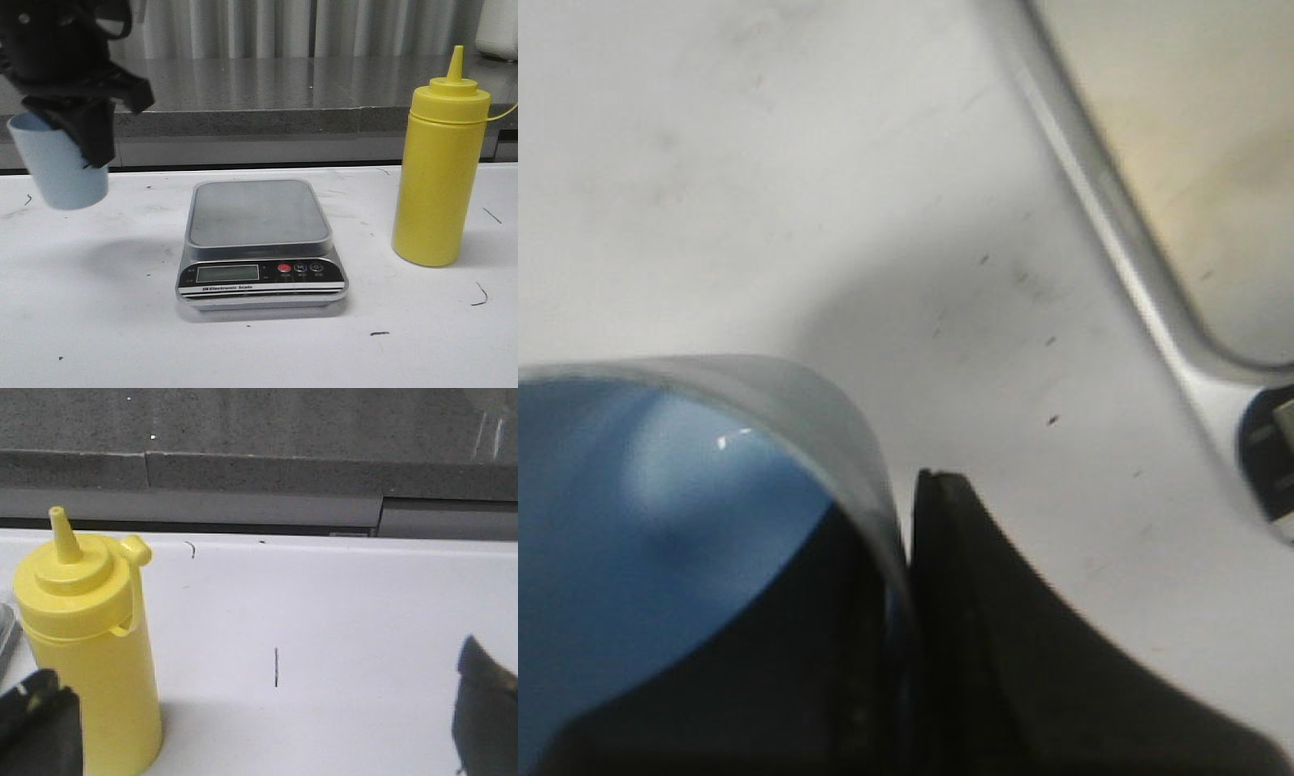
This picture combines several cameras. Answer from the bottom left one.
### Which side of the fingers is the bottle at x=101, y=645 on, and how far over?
7.9 cm left.

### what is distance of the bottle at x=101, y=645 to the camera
28.4 cm.

